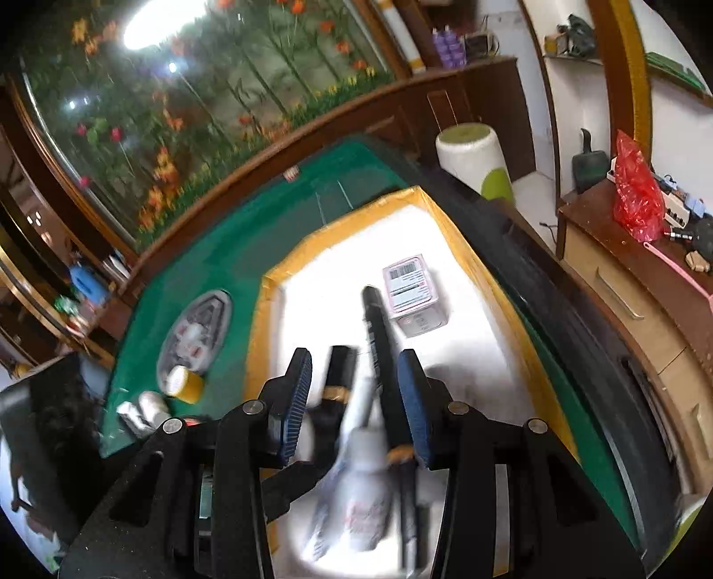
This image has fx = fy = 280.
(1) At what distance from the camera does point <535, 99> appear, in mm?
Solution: Somewhere near 924 mm.
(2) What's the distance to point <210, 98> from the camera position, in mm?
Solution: I'd say 943 mm.
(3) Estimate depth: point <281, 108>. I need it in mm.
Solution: It's roughly 1089 mm from the lens.
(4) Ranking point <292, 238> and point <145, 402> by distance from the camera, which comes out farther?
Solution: Point <292, 238> is the more distant one.
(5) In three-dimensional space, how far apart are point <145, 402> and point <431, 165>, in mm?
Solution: roughly 546 mm
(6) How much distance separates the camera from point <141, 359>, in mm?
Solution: About 443 mm.
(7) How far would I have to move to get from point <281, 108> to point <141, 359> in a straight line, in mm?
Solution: I get 1228 mm.
